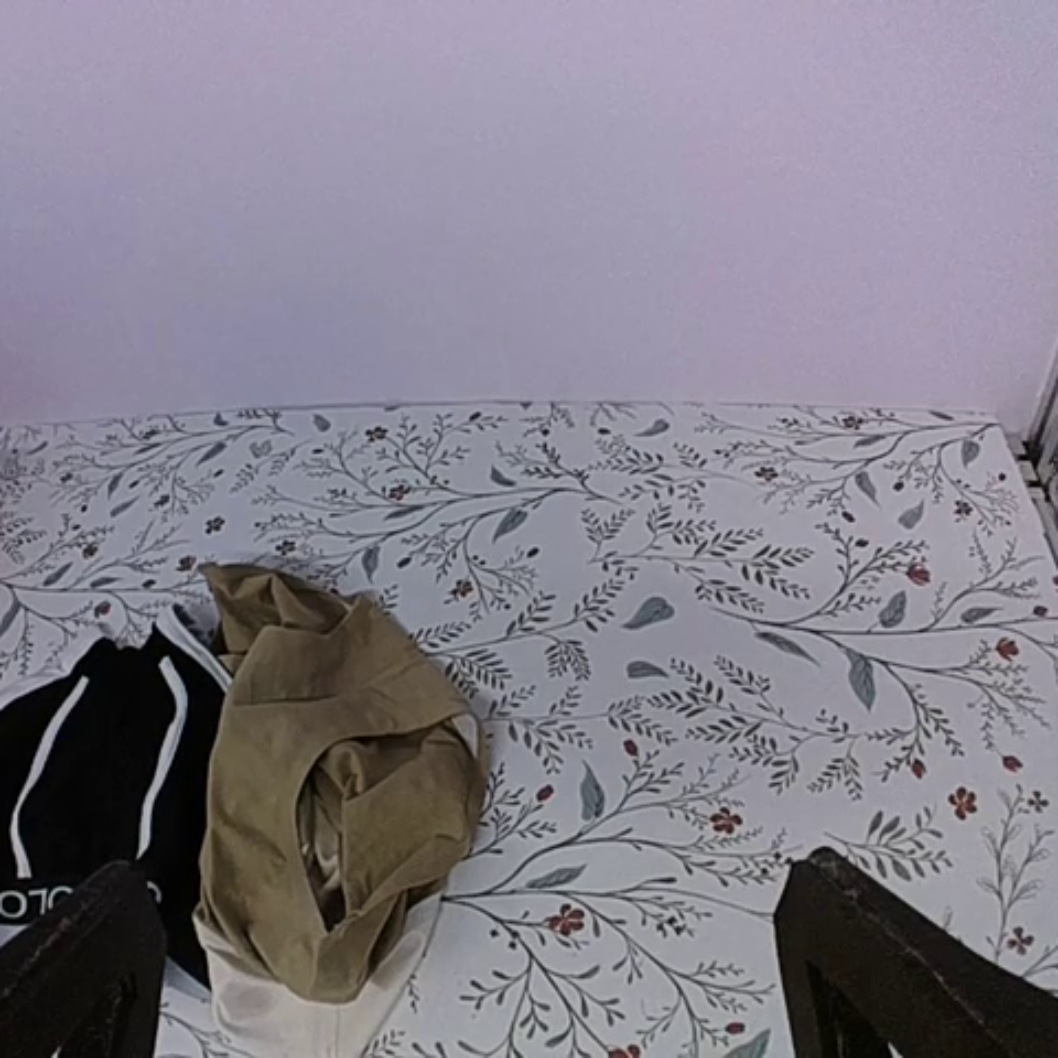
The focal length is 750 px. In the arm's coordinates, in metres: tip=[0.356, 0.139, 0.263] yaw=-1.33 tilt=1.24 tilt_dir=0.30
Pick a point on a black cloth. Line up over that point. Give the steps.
Black cloth: pixel (82, 776)
Going straight down, the gripper lands at: (582, 1050)
Gap right in the image ≈ -0.284 m
Gap up in the image ≈ 0.152 m
Image right, in the arm's axes = (cos(yaw), sin(yaw)) = (cos(-1.33), sin(-1.33)) = (0.238, -0.971)
Image up, in the arm's axes = (-sin(yaw), cos(yaw)) = (0.971, 0.238)
Move = gap right · image right + gap up · image up = -0.284 · (0.238, -0.971) + 0.152 · (0.971, 0.238) = (0.080, 0.312) m
New position = tip + move = (0.356, 0.139) + (0.080, 0.312) = (0.436, 0.451) m
Length of the move = √(0.080² + 0.312²) = 0.322 m
Already lined up (within 0.02 m)? 0.322 ≥ 0.02, so no
